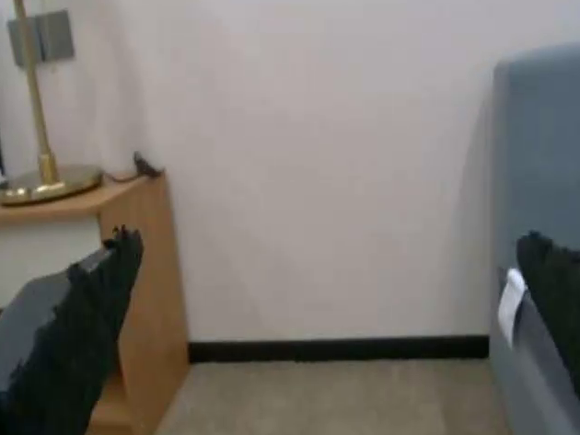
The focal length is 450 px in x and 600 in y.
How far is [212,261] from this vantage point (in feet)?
4.06

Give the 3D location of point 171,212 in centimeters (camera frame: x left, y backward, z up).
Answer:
(32.3, -122.7, 0.9)

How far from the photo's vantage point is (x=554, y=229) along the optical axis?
0.90m

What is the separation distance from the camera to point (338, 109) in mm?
1122

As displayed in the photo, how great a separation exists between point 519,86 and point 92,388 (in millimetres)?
975

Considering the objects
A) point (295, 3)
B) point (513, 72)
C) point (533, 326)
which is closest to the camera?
point (533, 326)

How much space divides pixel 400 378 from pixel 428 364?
94mm

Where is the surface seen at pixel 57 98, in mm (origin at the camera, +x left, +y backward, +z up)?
(642, -1247, 245)

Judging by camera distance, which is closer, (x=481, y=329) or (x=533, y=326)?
(x=533, y=326)

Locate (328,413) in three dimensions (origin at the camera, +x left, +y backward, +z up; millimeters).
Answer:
(-90, -1042, -346)

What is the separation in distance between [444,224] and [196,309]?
69.0cm

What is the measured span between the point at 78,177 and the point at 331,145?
60.7cm

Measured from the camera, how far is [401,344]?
1.18m

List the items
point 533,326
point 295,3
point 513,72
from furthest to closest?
point 295,3, point 513,72, point 533,326

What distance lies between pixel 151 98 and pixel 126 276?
116.5 centimetres

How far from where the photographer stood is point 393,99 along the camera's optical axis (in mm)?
1095

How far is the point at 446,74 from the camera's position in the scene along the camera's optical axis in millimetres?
1065

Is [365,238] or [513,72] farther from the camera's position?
[365,238]

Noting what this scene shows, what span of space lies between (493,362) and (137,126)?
1019 mm

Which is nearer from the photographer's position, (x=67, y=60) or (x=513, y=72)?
(x=513, y=72)

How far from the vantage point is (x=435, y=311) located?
1154mm

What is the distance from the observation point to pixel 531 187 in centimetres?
90.5

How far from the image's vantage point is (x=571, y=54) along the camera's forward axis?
87.3 cm
